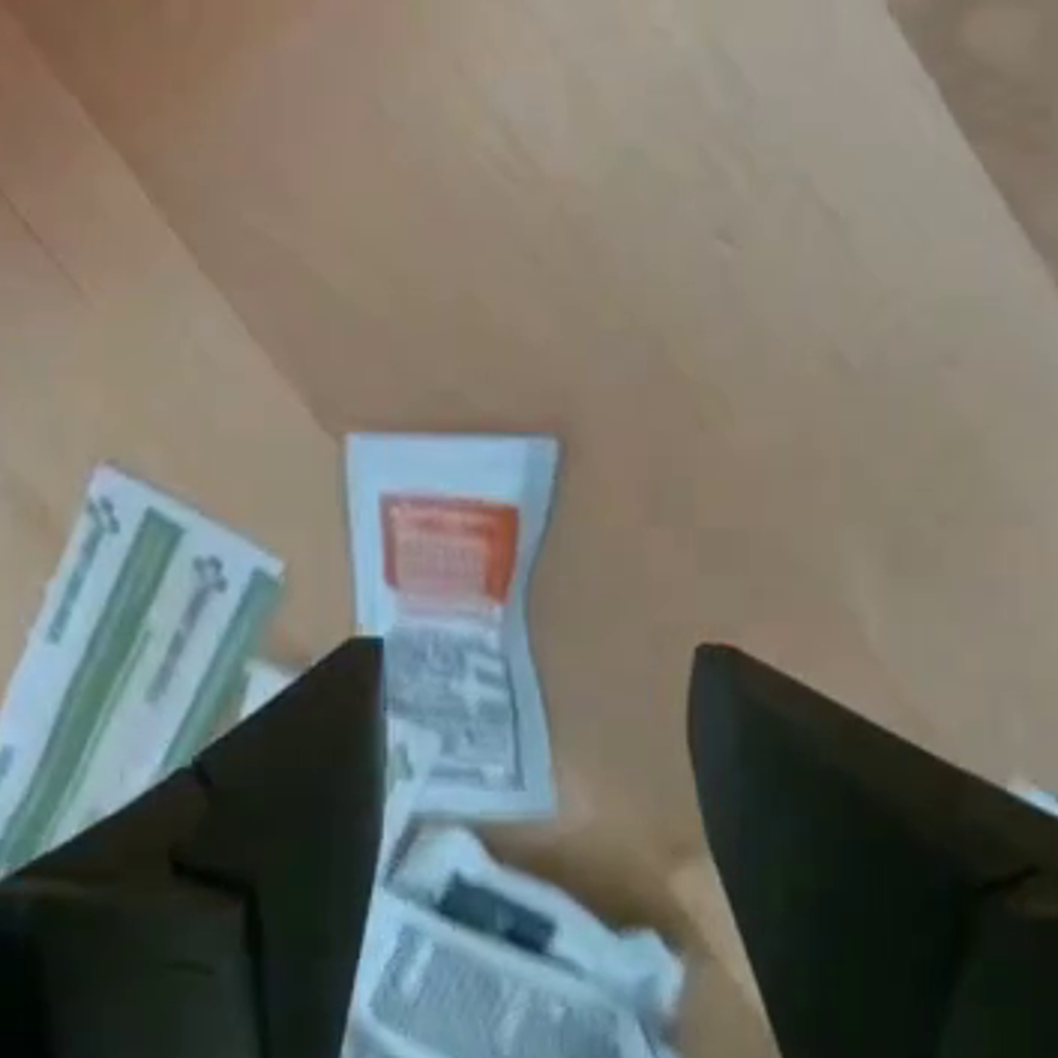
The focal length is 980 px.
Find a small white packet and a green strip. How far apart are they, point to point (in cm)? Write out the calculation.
Small white packet: pixel (451, 493), depth ≈ 14.2 cm
Green strip: pixel (100, 675), depth ≈ 16.1 cm
Gap across the image ≈ 6.5 cm
Depth gap = 16.1 - 14.2 = 1.9 cm
Distance = √(gap across the image² + depth gap²) = √(6.5² + 1.9²) = 6.8 cm
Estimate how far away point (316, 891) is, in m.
0.06
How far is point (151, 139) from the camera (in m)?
0.14
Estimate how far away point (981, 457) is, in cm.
12.9
